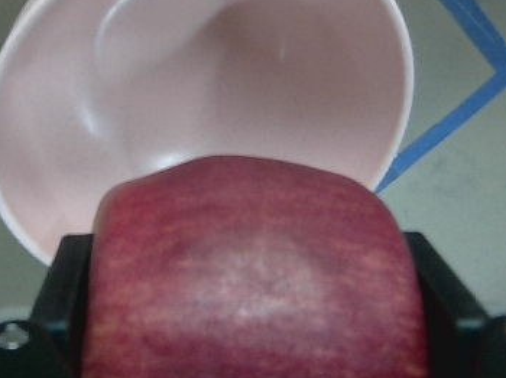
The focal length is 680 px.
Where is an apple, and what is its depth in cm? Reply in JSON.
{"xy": [256, 319], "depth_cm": 11.4}
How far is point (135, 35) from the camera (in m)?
0.227
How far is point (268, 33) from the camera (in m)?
0.232
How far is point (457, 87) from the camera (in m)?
0.270
